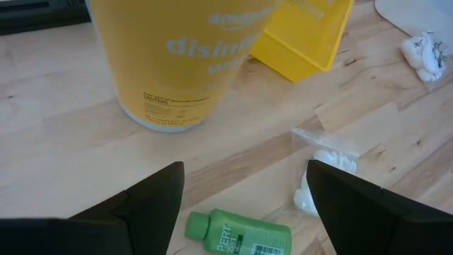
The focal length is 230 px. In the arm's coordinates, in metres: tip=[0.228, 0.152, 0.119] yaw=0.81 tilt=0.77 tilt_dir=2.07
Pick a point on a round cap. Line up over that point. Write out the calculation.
Round cap: at (197, 226)
Where the gripper would land: (200, 196)
Error right in the picture ≈ -0.005 m
Error up in the picture ≈ -0.027 m
Picture right, in the arm's axes = (cos(yaw), sin(yaw)) = (cos(0.81), sin(0.81)) = (0.689, 0.724)
Picture up, in the arm's axes = (-sin(yaw), cos(yaw)) = (-0.724, 0.689)
Move = error right × picture right + error up × picture up = -0.005 × (0.689, 0.724) + (-0.027) × (-0.724, 0.689) = (0.016, -0.022) m
Goal = tip + move = (0.228, 0.152) + (0.016, -0.022) = (0.244, 0.130) m
Length of the move = √(0.016² + (-0.022)²) = 0.027 m
Lined up before the move (within 0.02 m)? 0.027 ≥ 0.02, so no
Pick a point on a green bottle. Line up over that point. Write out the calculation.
Green bottle: at (233, 234)
Where the gripper would land: (200, 196)
Error right in the picture ≈ 0.028 m
Error up in the picture ≈ -0.034 m
Picture right, in the arm's axes = (cos(yaw), sin(yaw)) = (cos(0.81), sin(0.81)) = (0.689, 0.724)
Picture up, in the arm's axes = (-sin(yaw), cos(yaw)) = (-0.724, 0.689)
Move = error right × picture right + error up × picture up = 0.028 × (0.689, 0.724) + (-0.034) × (-0.724, 0.689) = (0.044, -0.003) m
Goal = tip + move = (0.228, 0.152) + (0.044, -0.003) = (0.272, 0.149) m
Length of the move = √(0.044² + (-0.003)²) = 0.044 m
Lined up before the move (within 0.02 m)? 0.044 ≥ 0.02, so no
